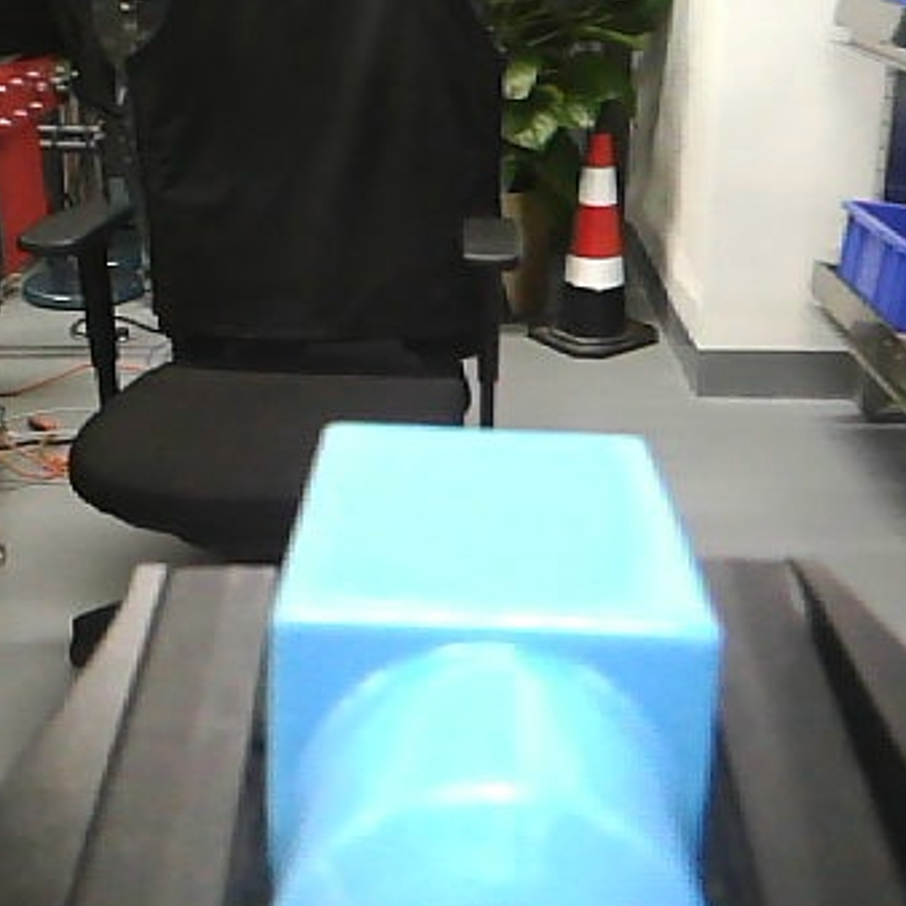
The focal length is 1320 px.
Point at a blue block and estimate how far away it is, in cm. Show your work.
Location: (499, 636)
Edge pixels: (269, 704), (714, 711)
Size in pixels = √((714 − 269)² + (711 − 704)²) = 445 px
Actual size ≈ 2.7 cm
Distance = focal length × actual size / size in pixels = 1320 × 2.7 / 445 = 8.0 cm
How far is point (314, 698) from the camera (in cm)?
8.2
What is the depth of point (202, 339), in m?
1.86
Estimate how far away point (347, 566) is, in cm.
8.6
